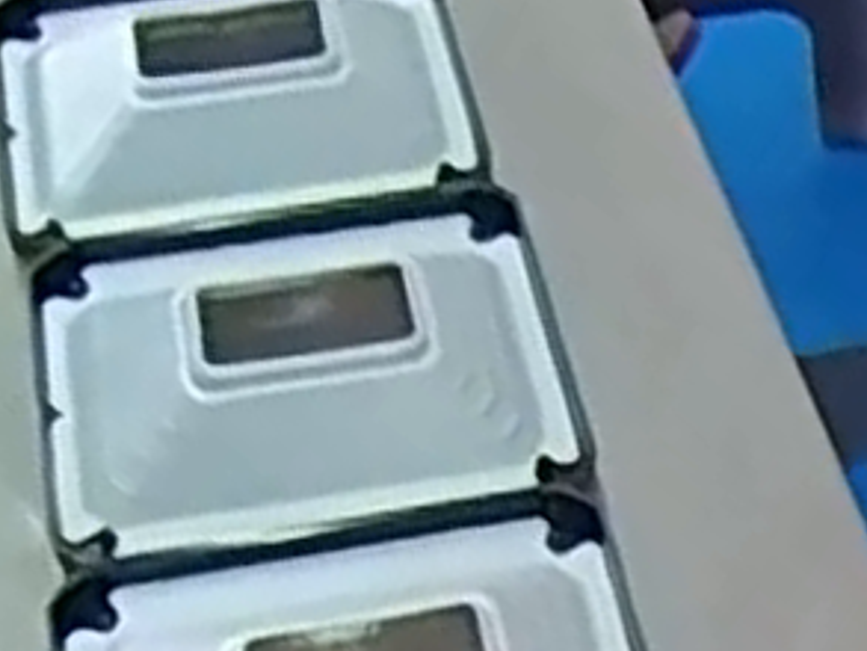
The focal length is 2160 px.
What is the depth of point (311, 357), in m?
0.33
